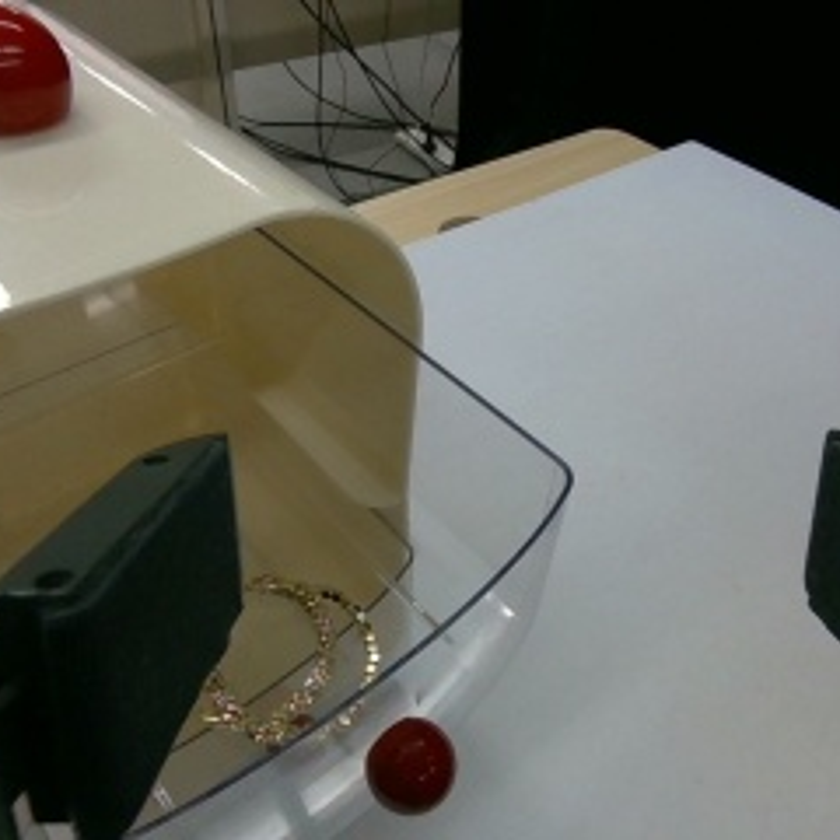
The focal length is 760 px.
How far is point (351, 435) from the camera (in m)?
0.237
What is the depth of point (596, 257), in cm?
53.8
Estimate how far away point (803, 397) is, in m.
0.442
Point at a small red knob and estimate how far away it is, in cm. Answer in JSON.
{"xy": [411, 764], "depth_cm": 13.8}
